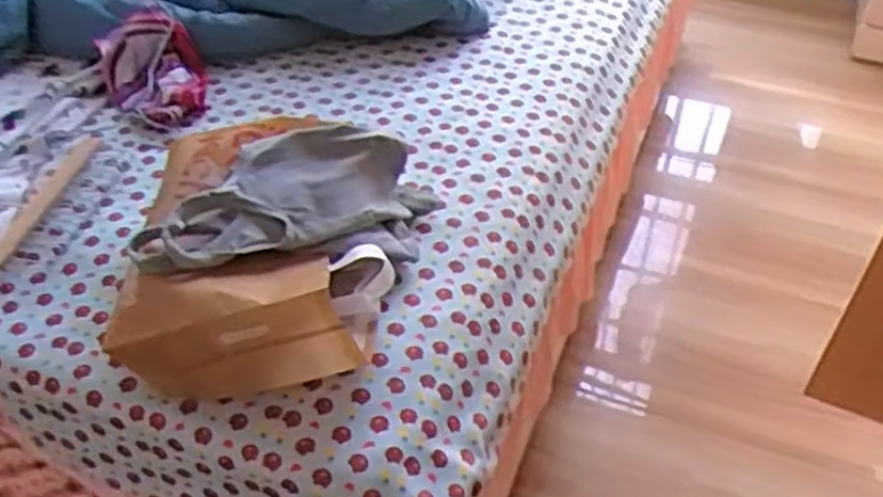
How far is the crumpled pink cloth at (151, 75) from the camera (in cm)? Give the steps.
Edge pixels: (152, 7), (153, 128)
Physical size ≈ 20.1 cm
Apparent size = √((153 − 152)² + (128 − 7)²) = 121 px
Focal length ≈ 840 px
Distance = focal length × physical size ÷ apparent size = 840 × 20.1 ÷ 121 = 139.5 cm
